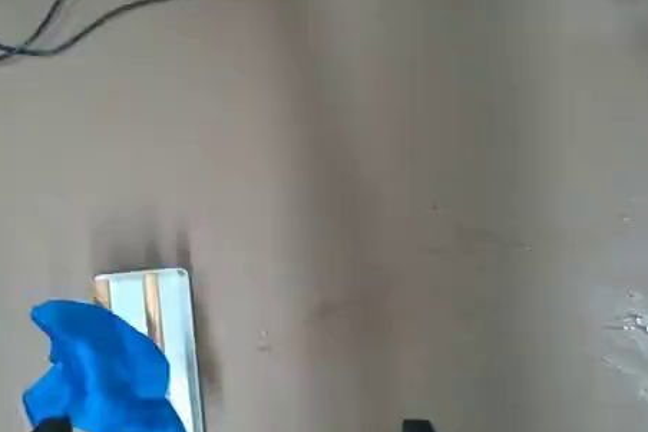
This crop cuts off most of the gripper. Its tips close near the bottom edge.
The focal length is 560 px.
**Question:** How far is the fingertip position from the small bright blue soft rag @ 106,382?
**Answer:** about 33.2 cm

